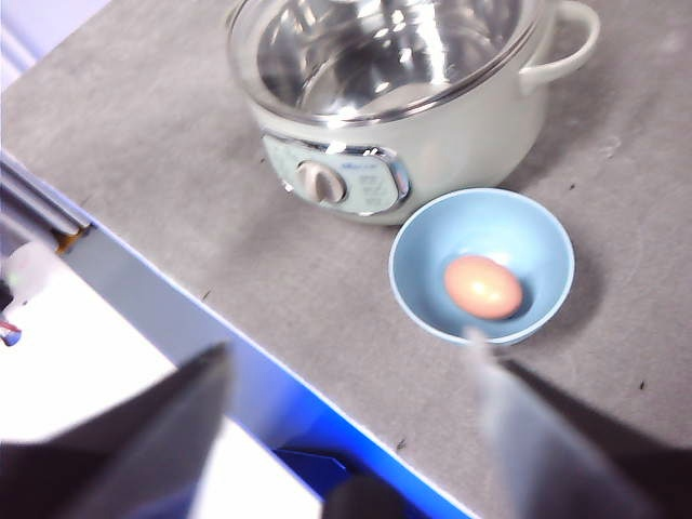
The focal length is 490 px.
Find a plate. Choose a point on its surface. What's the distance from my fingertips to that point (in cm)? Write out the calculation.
Where the fingertips would meet: at (354, 352), depth ≈ 13.4 cm
Plate: at (416, 292), depth ≈ 36.1 cm
Ahead = object depth − fingertip depth = 36.1 − 13.4 = 22.7 cm
Right of the fingertips ≈ 4.6 cm
Down from the fingertips ≈ 0.0 cm
Straight-line distance = √(ahead² + right² + down²) = √(22.7² + 4.6² + 0.0²) = 23.2 cm
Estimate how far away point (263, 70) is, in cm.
39.6
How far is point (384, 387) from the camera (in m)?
0.357
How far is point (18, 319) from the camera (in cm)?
48.2
